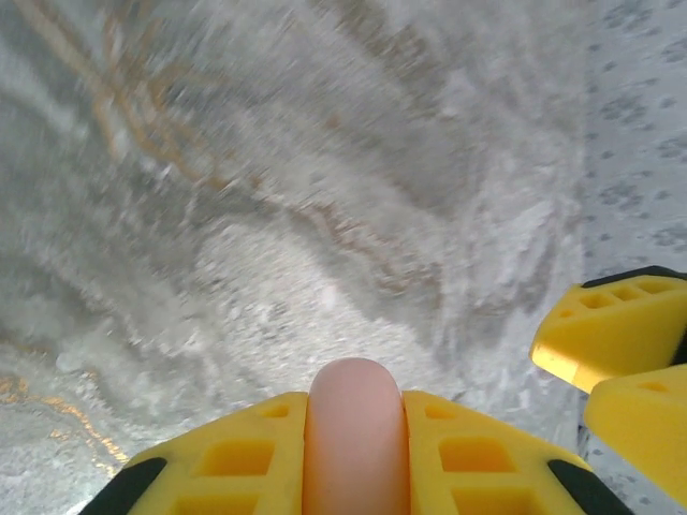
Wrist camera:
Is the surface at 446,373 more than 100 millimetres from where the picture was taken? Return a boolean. true
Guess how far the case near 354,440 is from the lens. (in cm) approx. 7.3 centimetres
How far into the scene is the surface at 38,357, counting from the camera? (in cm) approx. 10.4 centimetres
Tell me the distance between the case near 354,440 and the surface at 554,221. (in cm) approx. 43.3 centimetres
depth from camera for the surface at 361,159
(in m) approx. 0.194 metres
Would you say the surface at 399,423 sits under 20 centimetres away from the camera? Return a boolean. true
